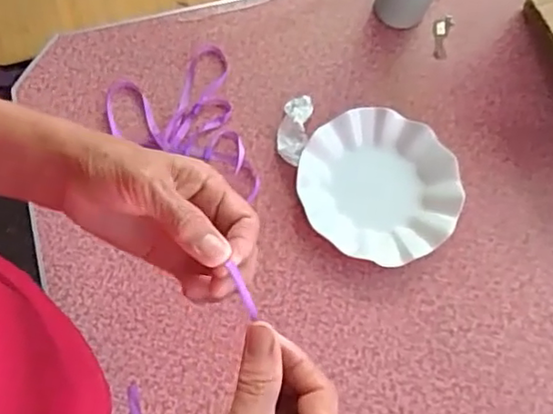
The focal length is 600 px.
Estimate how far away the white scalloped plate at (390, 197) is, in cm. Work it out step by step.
Edge pixels: (295, 186), (463, 186)
Physical span ≈ 19.6 cm
Span in pixels = 463 - 295 = 168 px
Distance from the camera = focal length × physical span / span in pixels = 600 × 19.6 / 168 = 70.0 cm
